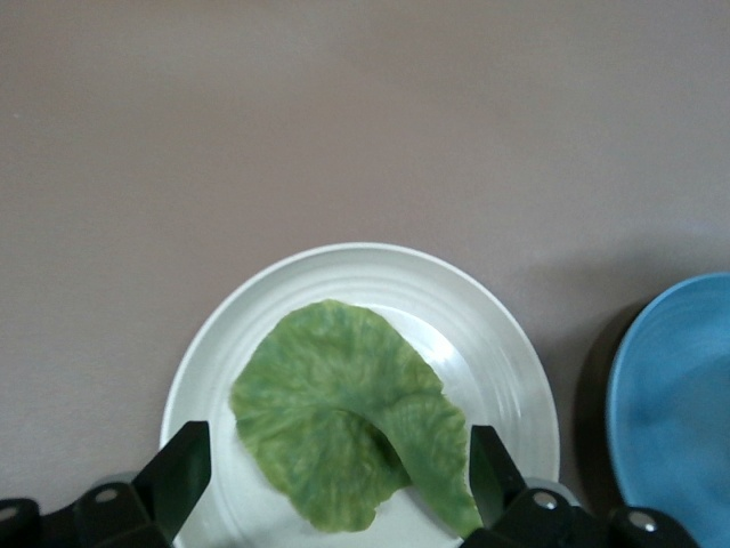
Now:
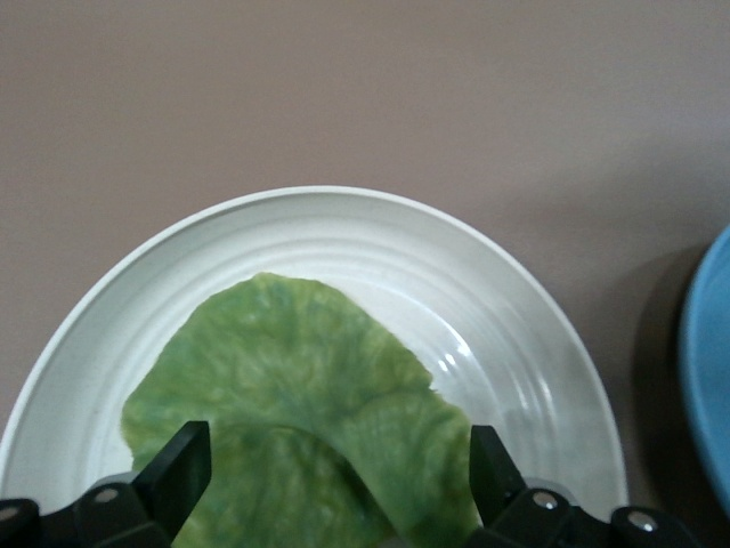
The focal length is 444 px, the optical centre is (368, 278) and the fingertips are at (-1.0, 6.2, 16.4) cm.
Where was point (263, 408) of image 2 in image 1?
[328, 396]
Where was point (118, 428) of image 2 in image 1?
[227, 400]
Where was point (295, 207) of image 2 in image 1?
[357, 255]
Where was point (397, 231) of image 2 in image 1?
[427, 278]
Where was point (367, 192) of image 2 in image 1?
[410, 251]
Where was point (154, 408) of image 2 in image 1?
[254, 389]
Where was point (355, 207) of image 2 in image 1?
[399, 259]
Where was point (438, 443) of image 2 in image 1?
[444, 430]
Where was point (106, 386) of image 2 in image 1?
[220, 371]
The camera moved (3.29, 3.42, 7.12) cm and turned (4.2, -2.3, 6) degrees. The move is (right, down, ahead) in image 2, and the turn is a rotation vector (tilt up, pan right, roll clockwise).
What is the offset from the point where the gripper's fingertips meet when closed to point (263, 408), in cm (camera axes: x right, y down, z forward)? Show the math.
Same point in image 1: (328, 396)
Lens distortion: small
Corrected for the turn = (328, 396) rotated by (-4.2, 2.3, -6) degrees = (360, 434)
Disparity in x = 360 - 263 = 97 px
Pixels from centre = 360 - 368 = -8 px
Depth = (focal length * move right - pixels from centre * move ahead) / disparity = (444 * 3.29 - (-8) * 7.12) / 97 = (1460.76 - (-56.96)) / 97 = 1517.72 / 97 = 15.6 cm
Right of the camera = (x - centre x) * depth / focal length = (263 - 368) * 15.6 / 444 = -3.7 cm
Down from the camera = (y - centre y) * depth / focal length = (408 - 278) * 15.6 / 444 = 4.6 cm
Offset = (right, down, depth) - fingertips = (-3.7, 4.6, 15.6) - (-1.0, 6.2, 16.4) = (-2.7, -1.6, -0.8) cm
Would closing now pinch that exact spot? maybe
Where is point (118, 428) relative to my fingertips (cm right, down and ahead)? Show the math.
Same point in image 1: (227, 400)
Lens distortion: small
Corrected for the turn = (227, 400) rotated by (-4.2, 2.3, -6) degrees = (259, 448)
Disparity in x = 259 - 118 = 141 px
Pixels from centre = 259 - 368 = -109 px
Depth = (focal length * move right - pixels from centre * move ahead) / disparity = (444 * 3.29 - (-109) * 7.12) / 141 = (1460.76 - (-776.08)) / 141 = 2236.84 / 141 = 15.9 cm
Right of the camera ~ -9.1 cm
Down from the camera ~ 5.4 cm
Offset = (right, down, depth) - fingertips = (-9.1, 5.4, 15.9) - (-1.0, 6.2, 16.4) = (-8.1, -0.8, -0.5) cm
Would closing now pinch that exact spot? no
